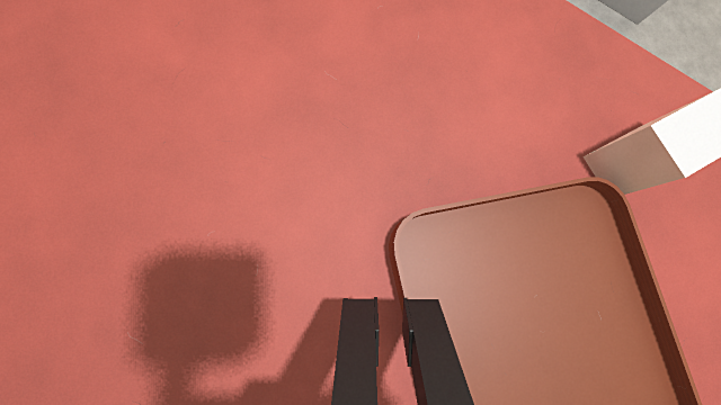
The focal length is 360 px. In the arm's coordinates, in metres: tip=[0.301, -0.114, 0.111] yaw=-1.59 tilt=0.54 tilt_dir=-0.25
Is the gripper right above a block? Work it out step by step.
Block: pixel (662, 147)
Spot straight below the gripper: (377, 308)
Error right in the picture: about 0.127 m
Error up in the picture: about 0.073 m
Picture right, in the arm's axes = (cos(yaw), sin(yaw)) = (cos(-1.59), sin(-1.59)) = (-0.019, -1.000)
Picture up, in the arm's axes = (-sin(yaw), cos(yaw)) = (1.000, -0.019)
Move = error right * picture right + error up * picture up = 0.127 * (-0.019, -1.000) + 0.073 * (1.000, -0.019) = (0.071, -0.128) m
Target = tip + move = (0.301, -0.114) + (0.071, -0.128) = (0.372, -0.242) m
Length of the move = sqrt(0.071^2 + (-0.128)^2) = 0.146 m
Lined up (within 0.02 m)? 0.146 >= 0.02, so no
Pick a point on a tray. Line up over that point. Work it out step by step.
Tray: pixel (546, 297)
Spot straight below the gripper: (377, 308)
Error right in the picture: about 0.088 m
Error up in the picture: about 0.006 m
Picture right, in the arm's axes = (cos(yaw), sin(yaw)) = (cos(-1.59), sin(-1.59)) = (-0.019, -1.000)
Picture up, in the arm's axes = (-sin(yaw), cos(yaw)) = (1.000, -0.019)
Move = error right * picture right + error up * picture up = 0.088 * (-0.019, -1.000) + 0.006 * (1.000, -0.019) = (0.004, -0.088) m
Target = tip + move = (0.301, -0.114) + (0.004, -0.088) = (0.305, -0.202) m
Length of the move = sqrt(0.004^2 + (-0.088)^2) = 0.088 m
Lined up already (within 0.02 m)? 0.088 >= 0.02, so no
